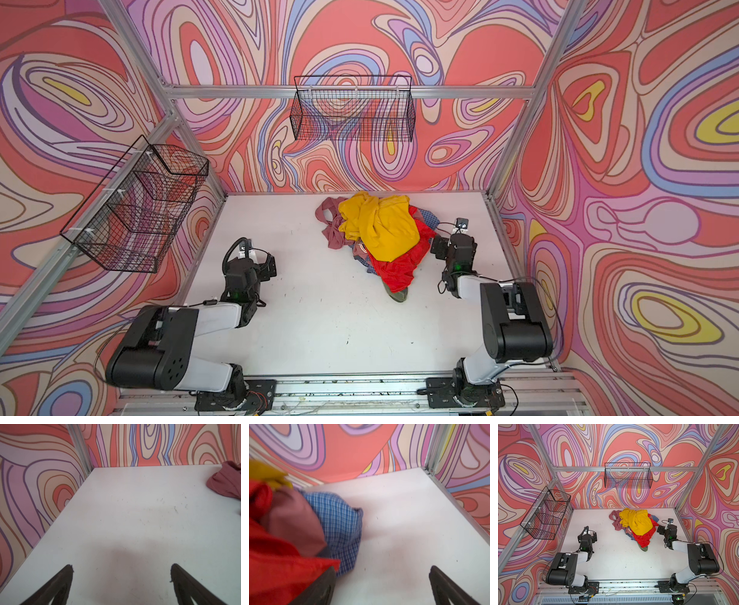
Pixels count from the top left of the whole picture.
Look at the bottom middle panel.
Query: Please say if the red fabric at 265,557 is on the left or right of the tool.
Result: left
